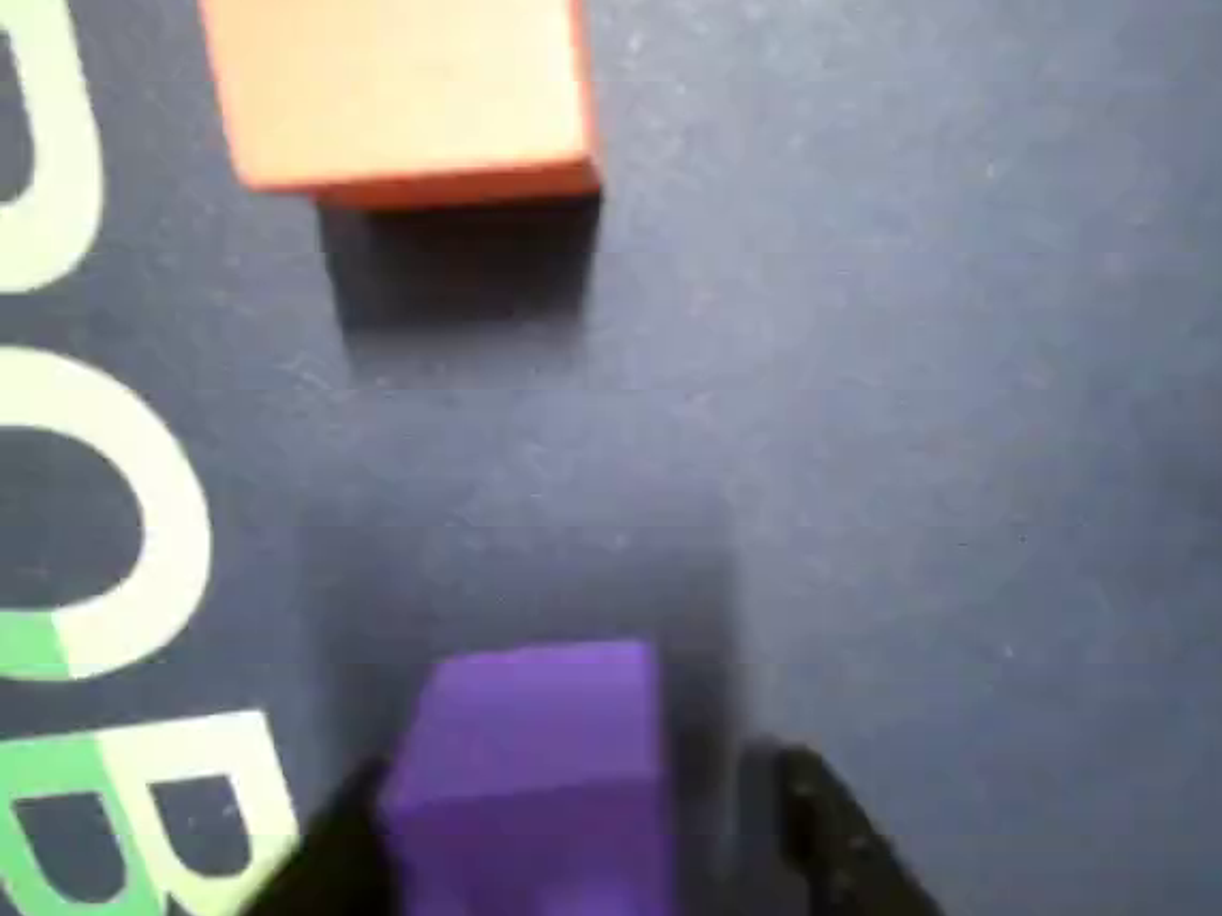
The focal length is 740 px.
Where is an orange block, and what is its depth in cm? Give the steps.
Position in the image: (392, 73)
Edges: (217, 75), (587, 75)
Span in pixels = 587 - 217 = 370 px
True span: about 2.7 cm
Distance = focal length * true span / span in pixels = 740 * 2.7 / 370 = 5.4 cm
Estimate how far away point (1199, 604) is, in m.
0.098
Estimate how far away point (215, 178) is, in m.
0.077
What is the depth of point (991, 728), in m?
0.102
